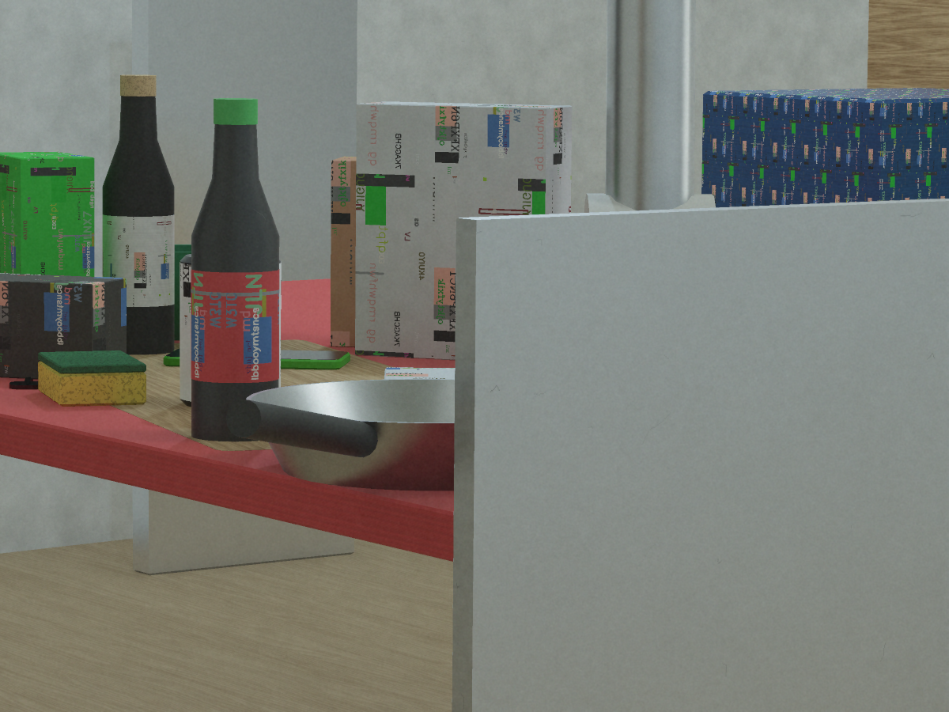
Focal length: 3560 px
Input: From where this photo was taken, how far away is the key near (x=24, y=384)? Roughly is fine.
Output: Somewhere near 271 centimetres.
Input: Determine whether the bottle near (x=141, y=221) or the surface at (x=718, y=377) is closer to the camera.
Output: Closer: the surface at (x=718, y=377)
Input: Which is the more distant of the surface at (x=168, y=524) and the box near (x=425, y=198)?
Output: That's the surface at (x=168, y=524).
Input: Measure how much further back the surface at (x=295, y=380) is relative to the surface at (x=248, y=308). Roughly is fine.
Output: The surface at (x=295, y=380) is 38 centimetres farther back.
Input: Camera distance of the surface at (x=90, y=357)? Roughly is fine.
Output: Its depth is about 265 centimetres.
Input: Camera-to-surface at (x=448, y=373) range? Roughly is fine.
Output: It's roughly 272 centimetres from the lens.
